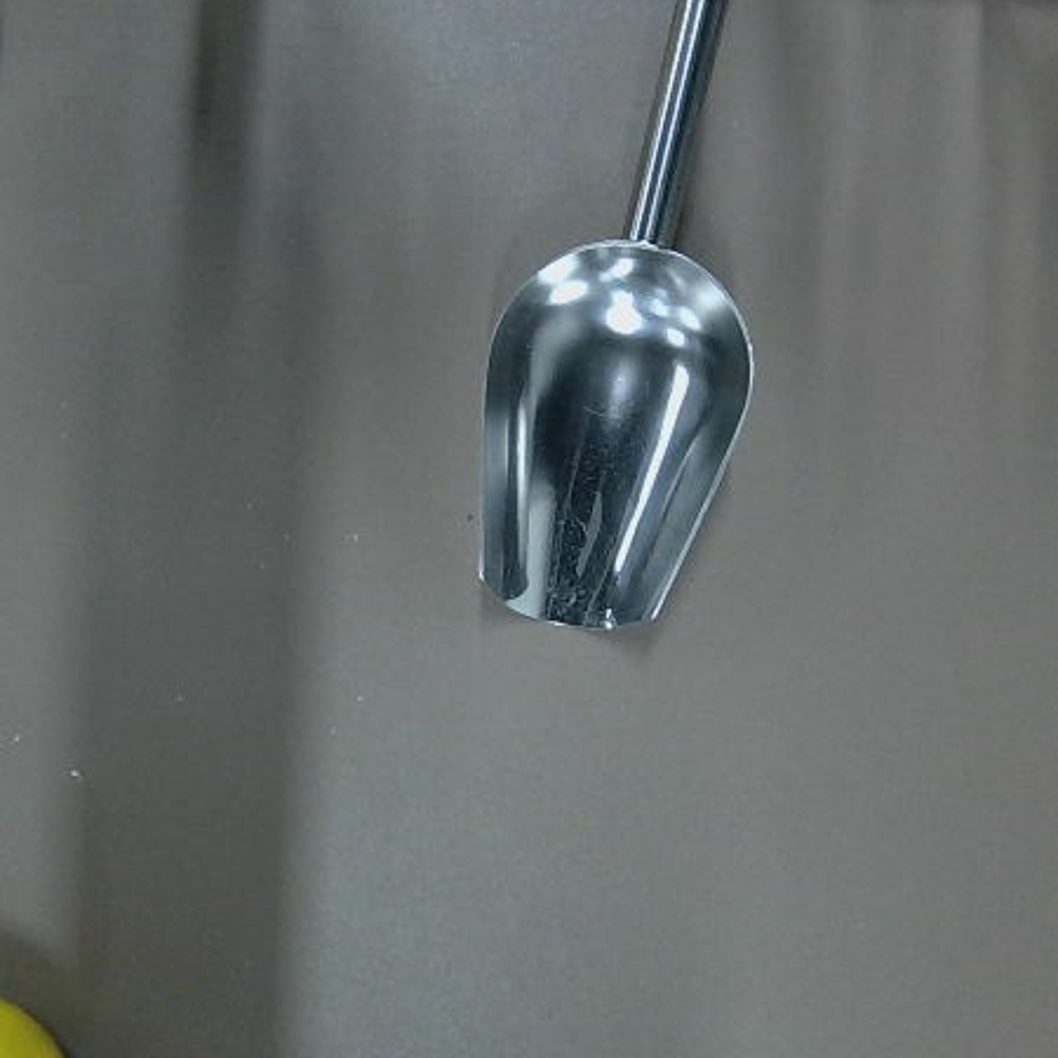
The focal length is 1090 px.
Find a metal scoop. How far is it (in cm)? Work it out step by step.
Pixel: (614, 436)
Edge pixels: (525, 283), (741, 319)
Size in pixels = sqrt((741 - 525)^2 + (319 - 283)^2) = 219 px
True size: about 8.0 cm
Depth = focal length * true size / size in pixels = 1090 * 8.0 / 219 = 39.8 cm
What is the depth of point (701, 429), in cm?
41.2
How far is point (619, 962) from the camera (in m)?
0.43
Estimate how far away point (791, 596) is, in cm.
43.9
